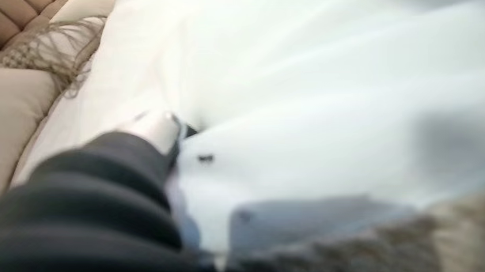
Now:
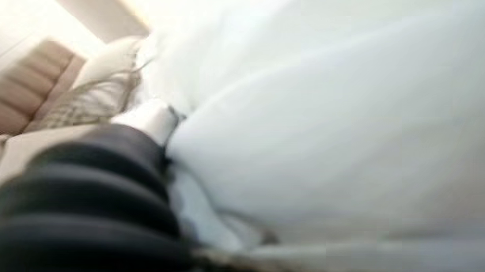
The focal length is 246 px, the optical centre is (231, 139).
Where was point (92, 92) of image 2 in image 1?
[53, 35]
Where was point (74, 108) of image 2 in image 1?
[29, 49]
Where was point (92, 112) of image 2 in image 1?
[47, 58]
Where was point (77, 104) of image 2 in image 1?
[33, 45]
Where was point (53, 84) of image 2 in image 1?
[38, 11]
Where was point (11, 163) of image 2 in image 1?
out of view
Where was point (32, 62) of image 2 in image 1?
out of view
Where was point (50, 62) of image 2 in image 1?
out of view
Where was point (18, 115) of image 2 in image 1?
out of view
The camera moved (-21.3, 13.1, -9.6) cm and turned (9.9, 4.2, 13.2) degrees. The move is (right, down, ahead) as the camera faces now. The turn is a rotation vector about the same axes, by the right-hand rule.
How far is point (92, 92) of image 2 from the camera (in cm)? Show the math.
Same point in image 1: (53, 35)
Lens distortion: too large to triangulate
Depth ≈ 101.7 cm
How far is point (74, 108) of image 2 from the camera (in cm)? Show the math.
Same point in image 1: (29, 49)
Lens distortion: too large to triangulate
Depth ≈ 97.3 cm
